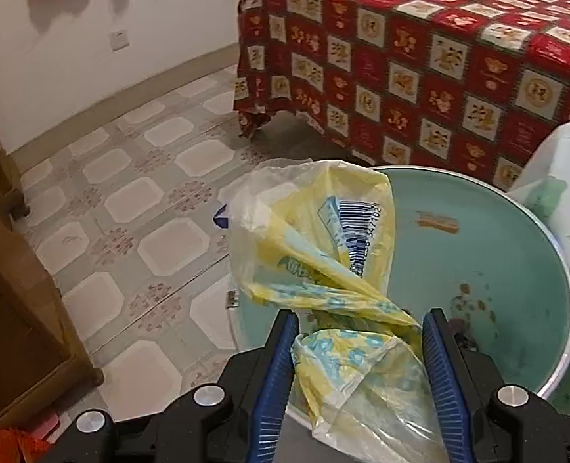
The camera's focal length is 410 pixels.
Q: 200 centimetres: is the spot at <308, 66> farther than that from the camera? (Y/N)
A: N
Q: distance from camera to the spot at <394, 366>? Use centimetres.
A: 10.3
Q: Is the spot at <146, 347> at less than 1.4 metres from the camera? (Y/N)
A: Y
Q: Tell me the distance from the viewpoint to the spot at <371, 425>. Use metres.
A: 0.094
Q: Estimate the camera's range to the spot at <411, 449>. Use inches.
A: 3.6
